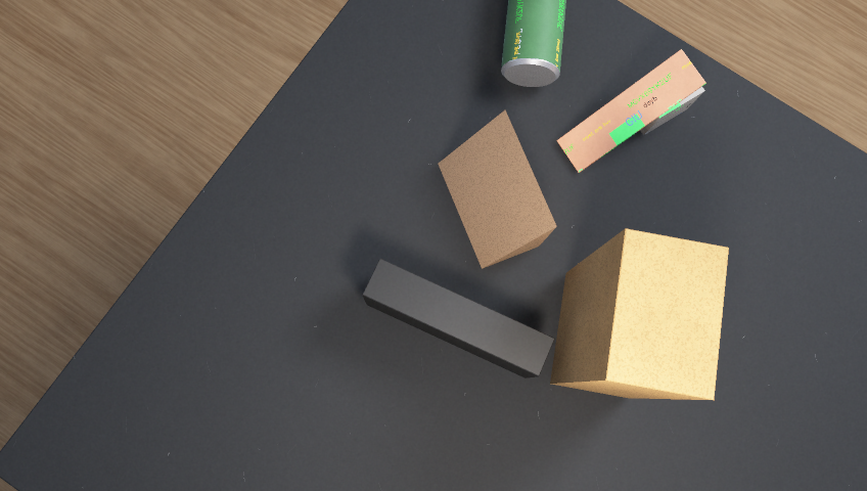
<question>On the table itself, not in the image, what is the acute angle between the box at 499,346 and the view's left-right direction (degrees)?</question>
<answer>25 degrees.</answer>
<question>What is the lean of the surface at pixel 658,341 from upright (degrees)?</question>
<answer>90 degrees.</answer>
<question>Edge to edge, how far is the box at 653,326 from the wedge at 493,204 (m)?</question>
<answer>0.042 meters.</answer>
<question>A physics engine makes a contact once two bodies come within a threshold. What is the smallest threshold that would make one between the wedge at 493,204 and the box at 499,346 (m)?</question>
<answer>0.049 meters.</answer>
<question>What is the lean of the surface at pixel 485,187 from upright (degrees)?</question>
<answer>35 degrees.</answer>
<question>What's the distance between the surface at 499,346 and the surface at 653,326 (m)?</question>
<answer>0.174 meters.</answer>
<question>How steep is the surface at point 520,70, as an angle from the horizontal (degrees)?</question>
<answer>90 degrees.</answer>
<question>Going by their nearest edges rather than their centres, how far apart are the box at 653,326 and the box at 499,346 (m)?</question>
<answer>0.017 meters.</answer>
